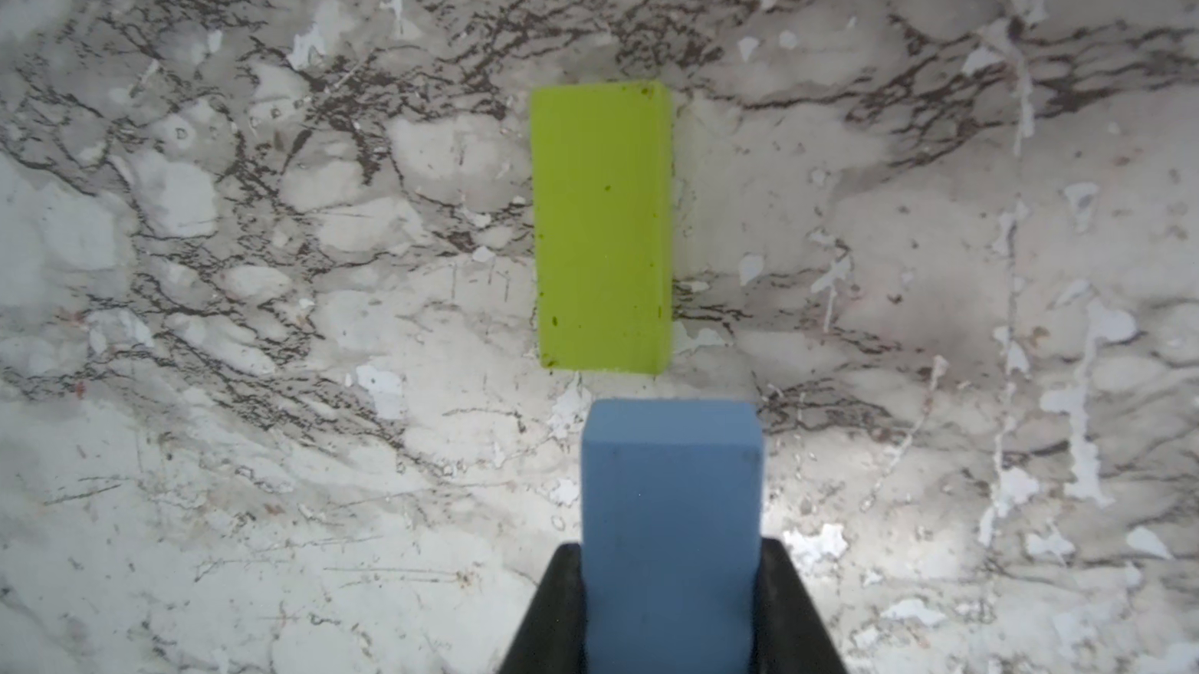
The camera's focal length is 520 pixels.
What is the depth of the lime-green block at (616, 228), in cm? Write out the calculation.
Real size ≈ 3.2 cm
Endpoints: (534, 228), (672, 228)
Apparent size = 672 - 534 = 138 px
Depth = focal length × real size / apparent size = 520 × 3.2 / 138 = 12.1 cm
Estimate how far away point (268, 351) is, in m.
0.154
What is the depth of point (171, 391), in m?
0.163
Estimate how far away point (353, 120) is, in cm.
13.8
